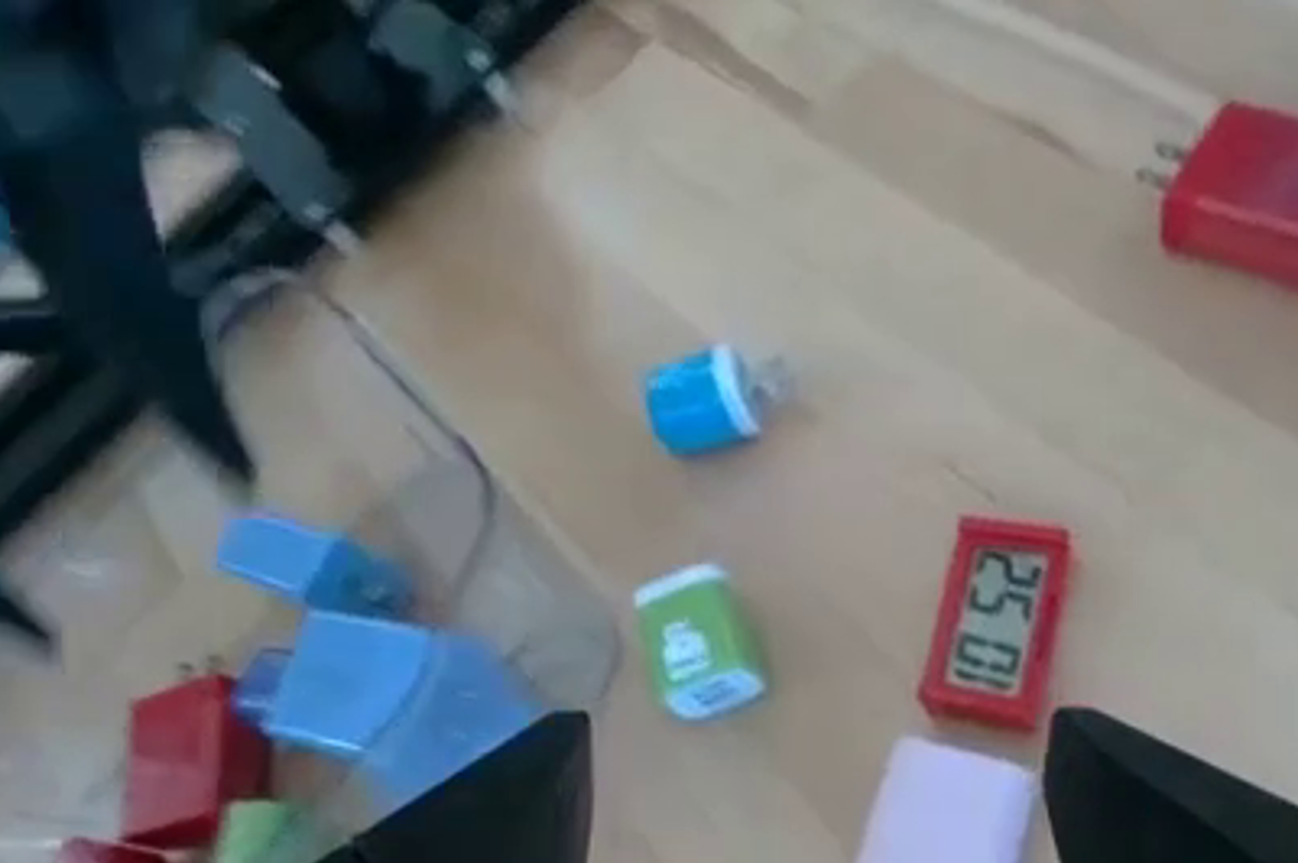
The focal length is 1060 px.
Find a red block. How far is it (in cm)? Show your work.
Location: (1280, 180)
Edges: (1251, 271), (1297, 119)
Apparent size = √((1297 - 1251)² + (271 - 119)²) = 159 px
Physical size ≈ 5.0 cm
Depth = focal length · physical size / apparent size = 1060 · 5.0 / 159 = 33.3 cm
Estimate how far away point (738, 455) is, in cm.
39.4
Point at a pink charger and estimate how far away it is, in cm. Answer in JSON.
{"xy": [949, 822], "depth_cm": 29.1}
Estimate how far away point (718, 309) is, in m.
0.425
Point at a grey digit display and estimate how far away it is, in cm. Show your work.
Location: (1007, 579)
Edges: (982, 688), (1011, 552)
Apparent size = √((1011 - 982)² + (688 - 552)²) = 139 px
Physical size ≈ 4.4 cm
Depth = focal length · physical size / apparent size = 1060 · 4.4 / 139 = 33.6 cm
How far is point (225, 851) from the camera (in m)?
0.363
